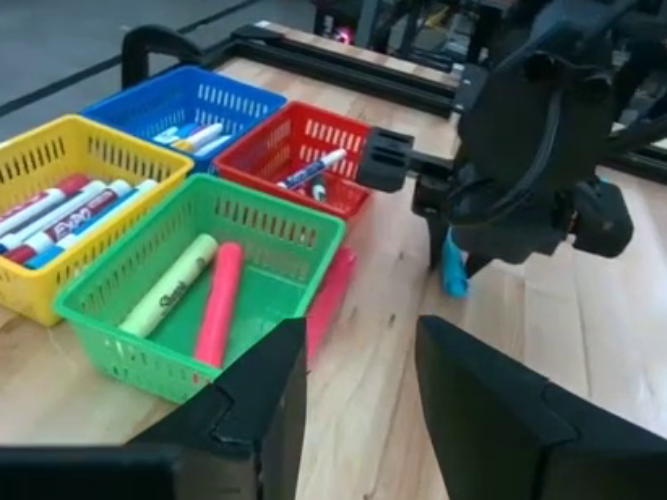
(1) Find the real distance, not the image one, between the spot at pixel column 286, row 362 and the spot at pixel column 195, row 258. In millimeters, please. Answer in JSON.
Solution: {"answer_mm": 283}
(2) Find the real distance, not the image one, between the spot at pixel column 632, row 323 and the spot at pixel column 226, row 109. In millimeters, please. Answer in JSON.
Solution: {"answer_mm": 405}
(3) Find the real distance, not the image one, between the spot at pixel column 460, row 400 and the spot at pixel column 615, row 145. In millimeters, please. Answer in JSON.
Solution: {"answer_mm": 678}
(4) For this image, determine the depth of the spot at pixel column 226, row 109. In millimeters, please. Answer in JSON.
Solution: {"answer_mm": 512}
